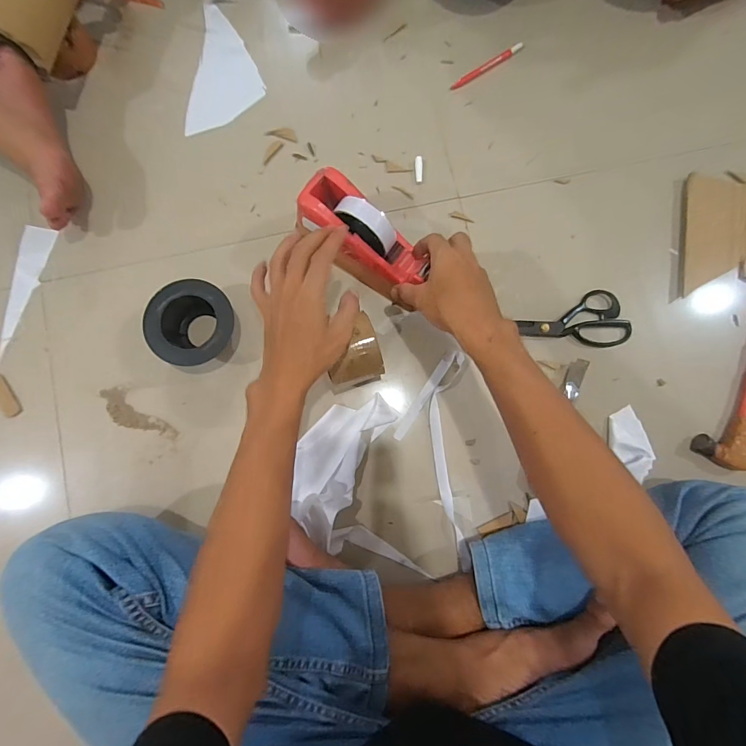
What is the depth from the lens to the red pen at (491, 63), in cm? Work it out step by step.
Edge pixels: (450, 89), (523, 44)
Actual span across the view ≈ 13.1 cm
Span in pixels = √((523 - 450)² + (89 - 44)²) = 86 px
Focal length ≈ 390 px
Depth = focal length · actual span / span in pixels = 390 · 13.1 / 86 = 59.4 cm
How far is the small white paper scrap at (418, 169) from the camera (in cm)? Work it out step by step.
Edge pixels: (418, 155), (418, 184)
Actual span across the view ≈ 4.1 cm
Span in pixels = 184 - 155 = 29 px
Depth = focal length · actual span / span in pixels = 390 · 4.1 / 29 = 55.1 cm
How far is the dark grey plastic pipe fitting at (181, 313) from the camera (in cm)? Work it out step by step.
Edge pixels: (142, 324), (235, 324)
Actual span across the view ≈ 12.1 cm
Span in pixels = 235 - 142 = 93 px
Depth = focal length · actual span / span in pixels = 390 · 12.1 / 93 = 50.7 cm
